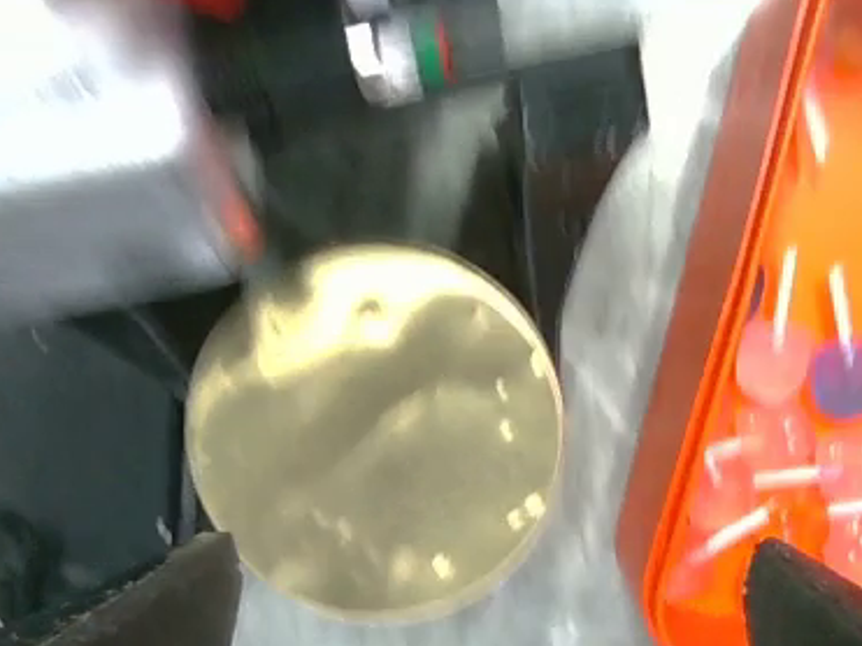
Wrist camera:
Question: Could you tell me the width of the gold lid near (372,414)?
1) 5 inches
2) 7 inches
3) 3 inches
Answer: 3

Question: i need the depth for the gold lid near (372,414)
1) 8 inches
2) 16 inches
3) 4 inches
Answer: 1

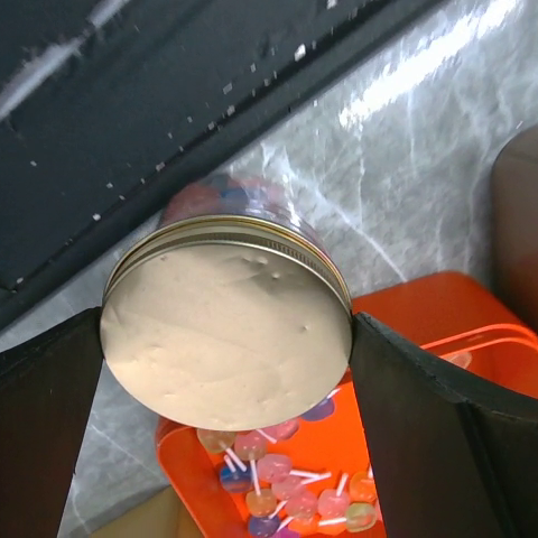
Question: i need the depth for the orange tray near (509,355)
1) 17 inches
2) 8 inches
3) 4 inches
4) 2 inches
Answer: 2

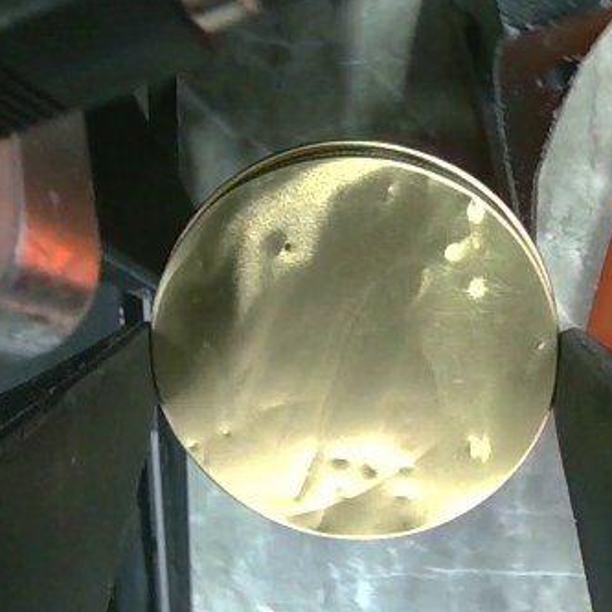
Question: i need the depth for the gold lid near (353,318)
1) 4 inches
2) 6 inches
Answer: 2

